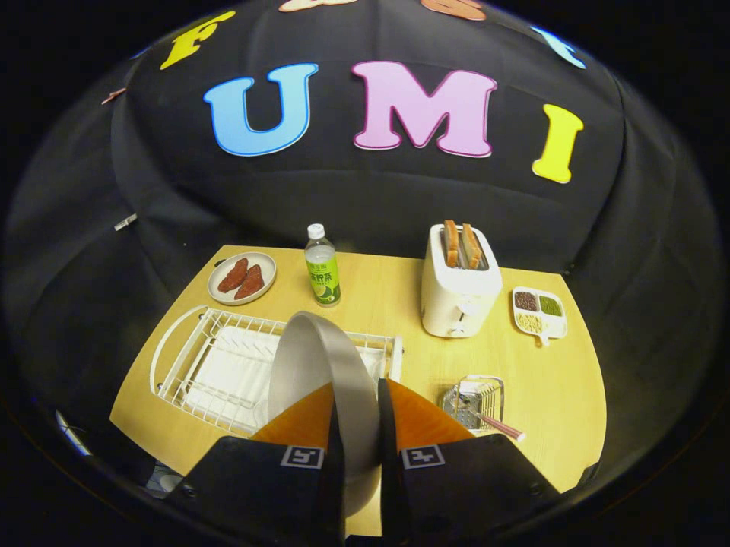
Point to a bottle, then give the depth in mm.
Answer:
[322,267], 468 mm

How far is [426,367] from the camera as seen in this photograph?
42.0 cm

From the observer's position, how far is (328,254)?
0.47 meters

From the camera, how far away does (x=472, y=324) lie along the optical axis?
0.43 m

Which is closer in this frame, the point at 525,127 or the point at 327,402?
the point at 327,402

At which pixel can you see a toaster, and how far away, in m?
[459, 293], 0.379 m

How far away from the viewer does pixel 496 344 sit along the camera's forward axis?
1.461 ft

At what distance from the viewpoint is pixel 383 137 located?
1.730 ft

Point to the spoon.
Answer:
(500, 426)

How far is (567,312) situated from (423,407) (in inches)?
25.11

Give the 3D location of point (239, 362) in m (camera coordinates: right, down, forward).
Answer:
(-0.251, 0.202, 0.423)

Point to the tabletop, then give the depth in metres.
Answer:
(543, 379), 0.359 metres

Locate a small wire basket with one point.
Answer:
(477,394)

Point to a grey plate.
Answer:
(313, 365)

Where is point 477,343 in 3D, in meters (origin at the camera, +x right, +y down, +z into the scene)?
(0.230, 0.162, 0.452)

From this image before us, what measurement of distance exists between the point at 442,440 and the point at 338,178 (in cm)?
66.8

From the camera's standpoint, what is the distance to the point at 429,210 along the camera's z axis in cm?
66.8

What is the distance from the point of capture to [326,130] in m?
0.52

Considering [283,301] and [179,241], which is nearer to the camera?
[283,301]

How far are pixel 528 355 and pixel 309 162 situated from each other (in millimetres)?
742

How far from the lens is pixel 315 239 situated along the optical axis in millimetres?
445

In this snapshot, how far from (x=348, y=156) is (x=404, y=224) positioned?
0.27m

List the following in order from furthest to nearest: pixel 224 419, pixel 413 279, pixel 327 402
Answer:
pixel 413 279
pixel 224 419
pixel 327 402
